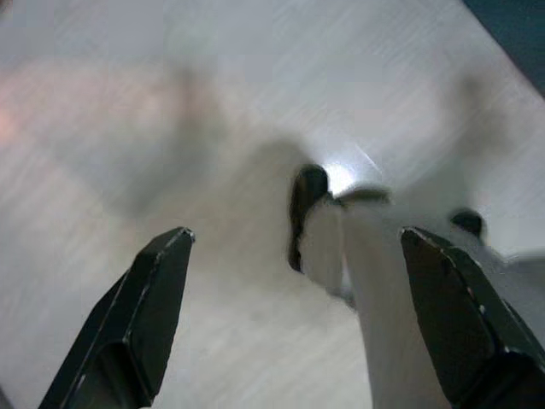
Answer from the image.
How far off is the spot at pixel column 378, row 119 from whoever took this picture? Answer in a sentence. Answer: The range from the camera to the spot at pixel column 378, row 119 is 58.3 cm.
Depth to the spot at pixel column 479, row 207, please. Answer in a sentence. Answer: The scene depth at the spot at pixel column 479, row 207 is 60.2 cm.
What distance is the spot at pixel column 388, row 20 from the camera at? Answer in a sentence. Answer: Looking through the camera, the spot at pixel column 388, row 20 is about 56.4 cm away.
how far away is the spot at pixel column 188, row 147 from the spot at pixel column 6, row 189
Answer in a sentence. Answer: Between the spot at pixel column 6, row 189 and the spot at pixel column 188, row 147, the distance is 30.9 cm.
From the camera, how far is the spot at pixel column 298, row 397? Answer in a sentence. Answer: The scene depth at the spot at pixel column 298, row 397 is 63.4 cm.
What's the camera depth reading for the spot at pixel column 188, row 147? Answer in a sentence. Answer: From where the picture was taken, the spot at pixel column 188, row 147 is about 57.6 cm away.
